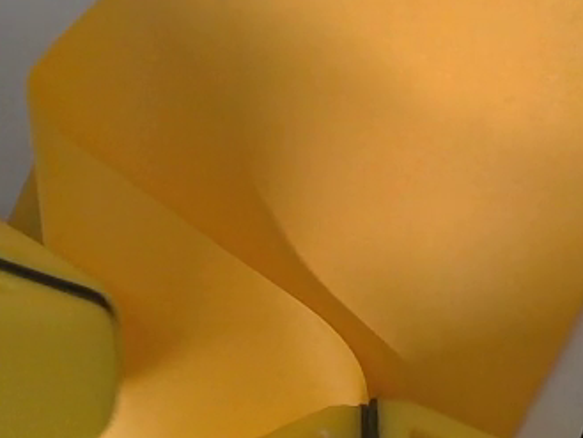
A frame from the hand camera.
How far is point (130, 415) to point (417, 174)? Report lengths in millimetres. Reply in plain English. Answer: I'd say 61 millimetres.
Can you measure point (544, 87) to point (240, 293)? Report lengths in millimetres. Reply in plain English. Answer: It comes to 54 millimetres.
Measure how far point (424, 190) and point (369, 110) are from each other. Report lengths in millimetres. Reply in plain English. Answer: Roughly 14 millimetres.
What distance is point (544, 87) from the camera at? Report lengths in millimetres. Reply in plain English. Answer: It's roughly 87 millimetres from the lens.
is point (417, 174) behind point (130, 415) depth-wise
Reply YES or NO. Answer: NO.
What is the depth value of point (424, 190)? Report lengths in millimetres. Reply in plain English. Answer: It's roughly 95 millimetres from the lens.
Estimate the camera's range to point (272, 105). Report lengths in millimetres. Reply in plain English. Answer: Roughly 107 millimetres.
